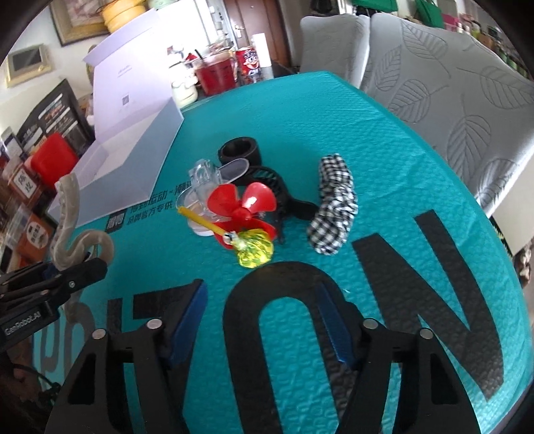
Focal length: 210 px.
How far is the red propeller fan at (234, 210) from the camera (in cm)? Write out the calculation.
Physical size ≈ 4.4 cm
Opposite edges: (210, 210), (272, 211)
Apparent size = √((272 − 210)² + (211 − 210)²) = 62 px
Depth = focal length × physical size / apparent size = 210 × 4.4 / 62 = 14.9 cm
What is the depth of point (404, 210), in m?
0.139
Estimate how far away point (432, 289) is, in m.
0.099
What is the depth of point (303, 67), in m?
0.705
